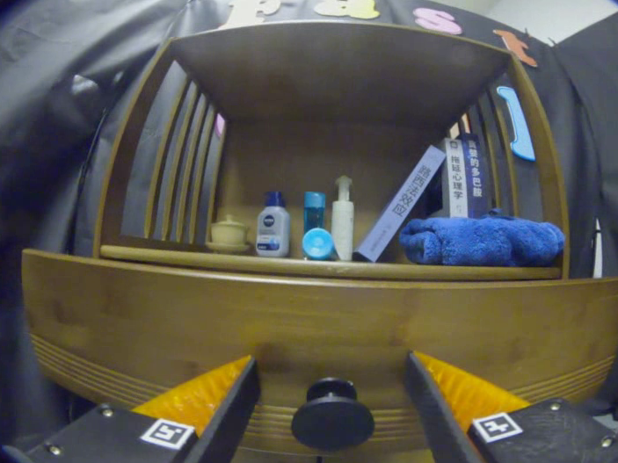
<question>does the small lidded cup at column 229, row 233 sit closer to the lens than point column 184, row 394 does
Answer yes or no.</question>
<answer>No</answer>
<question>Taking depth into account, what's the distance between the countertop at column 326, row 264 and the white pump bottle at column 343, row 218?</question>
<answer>Measured in 3D, the distance from the countertop at column 326, row 264 to the white pump bottle at column 343, row 218 is 32.5 centimetres.</answer>
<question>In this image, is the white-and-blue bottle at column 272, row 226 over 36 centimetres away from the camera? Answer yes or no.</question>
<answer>Yes</answer>
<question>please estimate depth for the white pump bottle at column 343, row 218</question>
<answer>The white pump bottle at column 343, row 218 sits 55.9 centimetres from the camera.</answer>
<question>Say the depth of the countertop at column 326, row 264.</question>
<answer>Seen from the camera, the countertop at column 326, row 264 lies at a depth of 24.4 centimetres.</answer>
